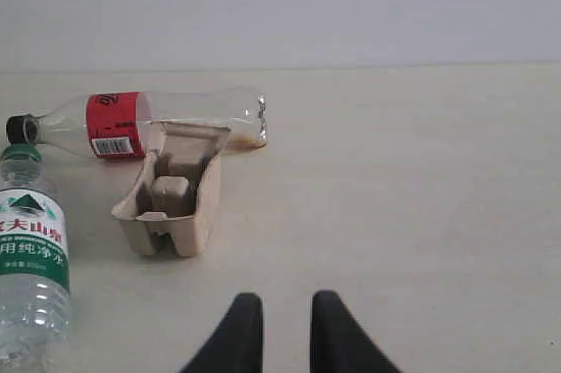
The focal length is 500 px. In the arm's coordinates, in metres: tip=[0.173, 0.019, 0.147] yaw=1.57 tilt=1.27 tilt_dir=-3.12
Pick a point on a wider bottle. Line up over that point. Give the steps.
Wider bottle: at (15, 265)
Where the gripper would land: below the image
Gap right in the image ≈ -0.166 m
Gap up in the image ≈ 0.138 m
Image right, in the arm's axes = (cos(yaw), sin(yaw)) = (cos(1.57), sin(1.57)) = (0.001, 1.000)
Image up, in the arm's axes = (-sin(yaw), cos(yaw)) = (-1.000, 0.001)
Move = gap right · image right + gap up · image up = -0.166 · (0.001, 1.000) + 0.138 · (-1.000, 0.001) = (-0.138, -0.166) m
Target = tip + move = (0.173, 0.019) + (-0.138, -0.166) = (0.035, -0.147) m
Length of the move = √((-0.138)² + (-0.166)²) = 0.216 m
Lined up to begin with (within 0.02 m)? 0.216 ≥ 0.02, so no
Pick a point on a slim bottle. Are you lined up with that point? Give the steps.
Slim bottle: at (139, 122)
Where the gripper would land: below the image
Gap right in the image ≈ -0.143 m
Gap up in the image ≈ 0.335 m
Image right, in the arm's axes = (cos(yaw), sin(yaw)) = (cos(1.57), sin(1.57)) = (0.001, 1.000)
Image up, in the arm's axes = (-sin(yaw), cos(yaw)) = (-1.000, 0.001)
Move = gap right · image right + gap up · image up = -0.143 · (0.001, 1.000) + 0.335 · (-1.000, 0.001) = (-0.335, -0.143) m
Target = tip + move = (0.173, 0.019) + (-0.335, -0.143) = (-0.162, -0.124) m
Length of the move = √((-0.335)² + (-0.143)²) = 0.364 m
Lined up (within 0.02 m)? 0.364 ≥ 0.02, so no
